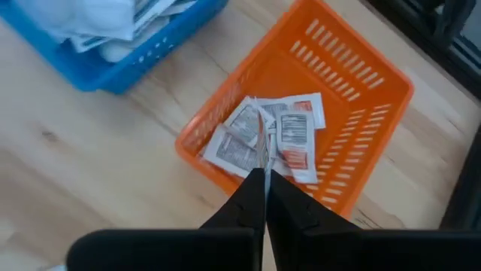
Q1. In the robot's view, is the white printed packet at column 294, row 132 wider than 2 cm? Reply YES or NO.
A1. YES

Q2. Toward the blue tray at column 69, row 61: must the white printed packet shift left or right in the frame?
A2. left

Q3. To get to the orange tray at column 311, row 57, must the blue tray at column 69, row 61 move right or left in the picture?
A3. right

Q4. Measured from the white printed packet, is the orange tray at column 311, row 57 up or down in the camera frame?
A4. up

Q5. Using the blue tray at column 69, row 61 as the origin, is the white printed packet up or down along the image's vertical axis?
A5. down

